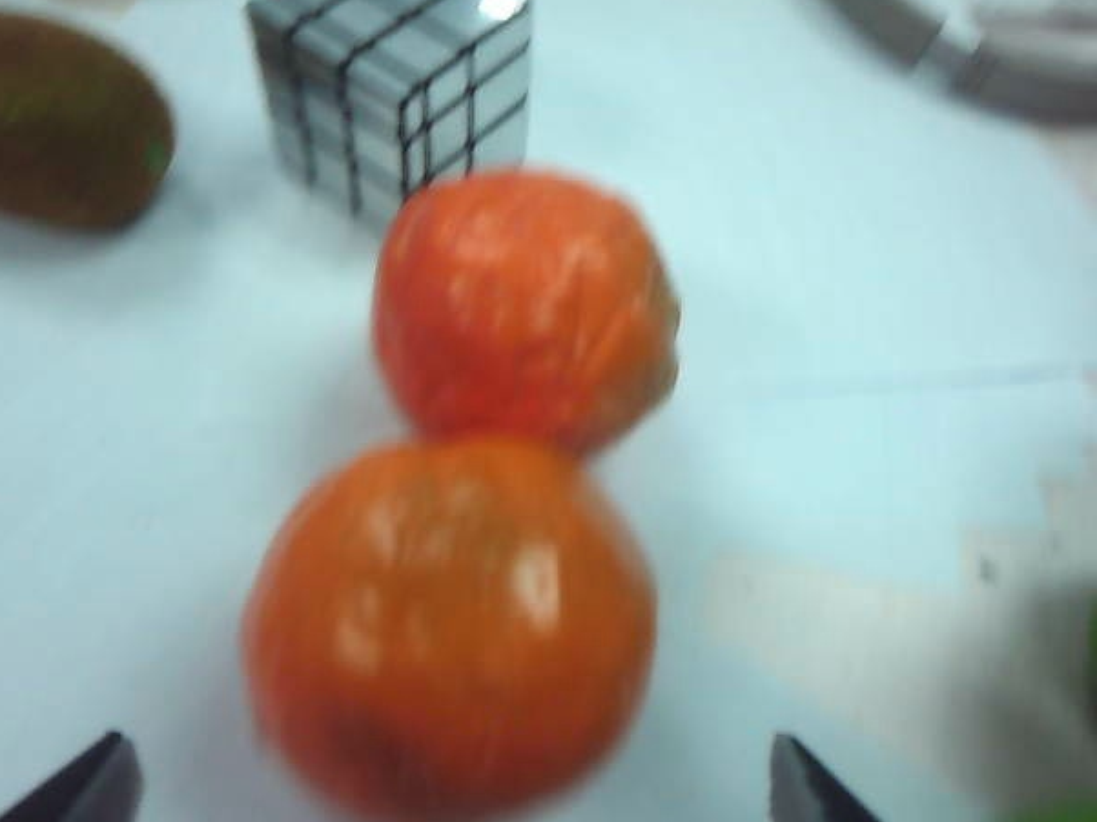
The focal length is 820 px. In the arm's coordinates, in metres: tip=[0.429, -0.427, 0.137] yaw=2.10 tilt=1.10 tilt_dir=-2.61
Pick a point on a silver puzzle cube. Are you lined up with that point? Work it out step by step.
Silver puzzle cube: pixel (394, 75)
Going straight down, the gripper lands at: (463, 802)
Gap right in the image ≈ -0.029 m
Gap up in the image ≈ 0.169 m
Image right, in the arm's axes = (cos(yaw), sin(yaw)) = (cos(2.10), sin(2.10)) = (-0.505, 0.863)
Image up, in the arm's axes = (-sin(yaw), cos(yaw)) = (-0.863, -0.505)
Move = gap right * image right + gap up * image up = -0.029 * (-0.505, 0.863) + 0.169 * (-0.863, -0.505) = (-0.131, -0.110) m
Target = tip + move = (0.429, -0.427) + (-0.131, -0.110) = (0.298, -0.537) m
Length of the move = sqrt((-0.131)^2 + (-0.110)^2) = 0.171 m
Lined up (within 0.02 m)? 0.171 >= 0.02, so no
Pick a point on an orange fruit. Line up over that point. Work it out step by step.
Orange fruit: pixel (451, 618)
Going straight down, the gripper lands at: (463, 802)
Gap right in the image ≈ -0.003 m
Gap up in the image ≈ 0.023 m
Image right, in the arm's axes = (cos(yaw), sin(yaw)) = (cos(2.10), sin(2.10)) = (-0.505, 0.863)
Image up, in the arm's axes = (-sin(yaw), cos(yaw)) = (-0.863, -0.505)
Move = gap right * image right + gap up * image up = -0.003 * (-0.505, 0.863) + 0.023 * (-0.863, -0.505) = (-0.018, -0.014) m
Target = tip + move = (0.429, -0.427) + (-0.018, -0.014) = (0.411, -0.441) m
Length of the move = sqrt((-0.018)^2 + (-0.014)^2) = 0.023 m
Already lined up (within 0.02 m)? 0.023 >= 0.02, so no
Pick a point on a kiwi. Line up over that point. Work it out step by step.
Kiwi: pixel (50, 126)
Going straight down, the gripper lands at: (463, 802)
Gap right in the image ≈ -0.117 m
Gap up in the image ≈ 0.158 m
Image right, in the arm's axes = (cos(yaw), sin(yaw)) = (cos(2.10), sin(2.10)) = (-0.505, 0.863)
Image up, in the arm's axes = (-sin(yaw), cos(yaw)) = (-0.863, -0.505)
Move = gap right * image right + gap up * image up = -0.117 * (-0.505, 0.863) + 0.158 * (-0.863, -0.505) = (-0.077, -0.181) m
Target = tip + move = (0.429, -0.427) + (-0.077, -0.181) = (0.352, -0.608) m
Length of the move = sqrt((-0.077)^2 + (-0.181)^2) = 0.197 m
Already lined up (within 0.02 m)? 0.197 >= 0.02, so no
